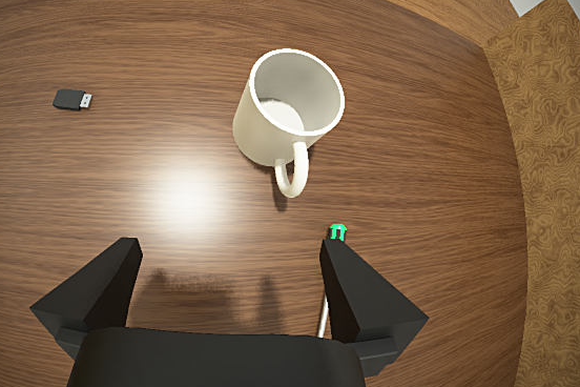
> Which way is the plug, left or right of the gripper jaws?
Options: left | right
left
> How far away along the pointing direction is the plug from the gripper fingertips?
Options: 158 millimetres | 234 millimetres
158 millimetres
> Going 100 millimetres along the direction the fingers point: short of the mug still?
Options: No | Yes
Yes
> How much farther forward along the gripper's axis is the spot at pixel (x=1, y=303) than the fingertips? [mm]
15 millimetres.
